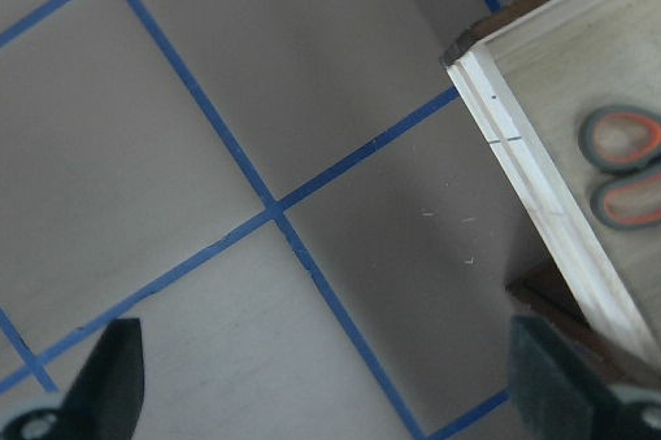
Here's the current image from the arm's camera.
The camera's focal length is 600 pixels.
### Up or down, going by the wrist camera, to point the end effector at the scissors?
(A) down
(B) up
(B)

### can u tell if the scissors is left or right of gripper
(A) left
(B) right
(B)

